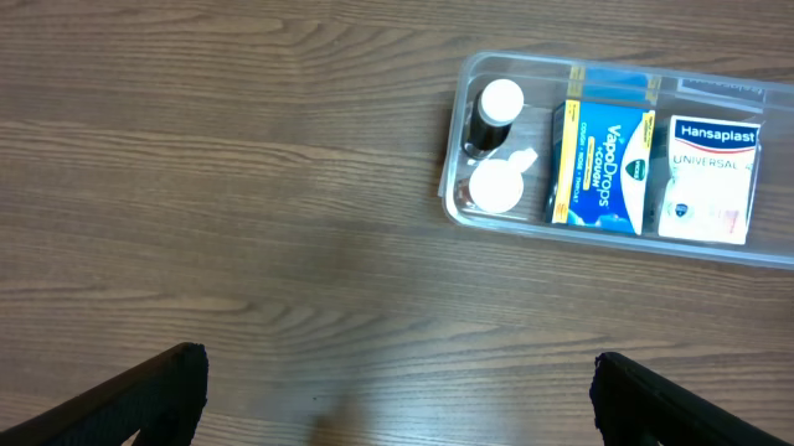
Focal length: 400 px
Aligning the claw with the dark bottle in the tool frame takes 70 mm right and 22 mm up.
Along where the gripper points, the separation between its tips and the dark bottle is 219 mm.
